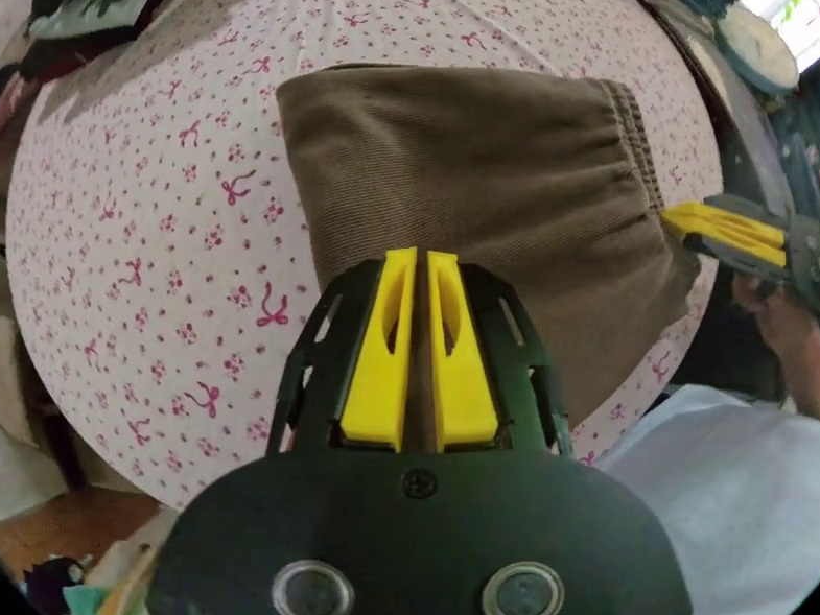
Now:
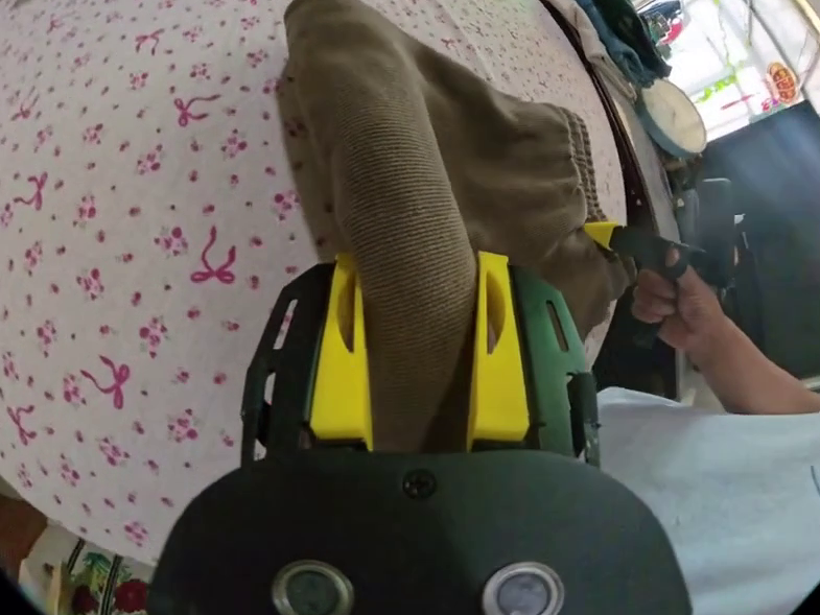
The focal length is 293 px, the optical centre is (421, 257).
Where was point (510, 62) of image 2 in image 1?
[549, 34]
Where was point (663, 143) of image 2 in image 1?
[756, 81]
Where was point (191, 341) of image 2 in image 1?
[261, 369]
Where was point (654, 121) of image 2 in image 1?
[740, 57]
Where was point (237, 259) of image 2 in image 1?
[288, 305]
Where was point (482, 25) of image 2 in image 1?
[508, 3]
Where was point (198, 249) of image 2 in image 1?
[259, 300]
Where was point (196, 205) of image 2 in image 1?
[253, 266]
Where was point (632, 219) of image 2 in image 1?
[729, 184]
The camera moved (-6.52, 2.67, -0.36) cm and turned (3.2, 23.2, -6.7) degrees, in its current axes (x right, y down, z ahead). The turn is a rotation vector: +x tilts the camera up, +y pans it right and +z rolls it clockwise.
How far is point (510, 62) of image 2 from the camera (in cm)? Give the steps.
In image 1: (549, 34)
Lens distortion: too large to triangulate
Depth by eye ≈ 36.1 cm
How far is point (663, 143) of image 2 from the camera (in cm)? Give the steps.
In image 1: (756, 81)
Lens distortion: too large to triangulate
Depth by eye ≈ 72.3 cm
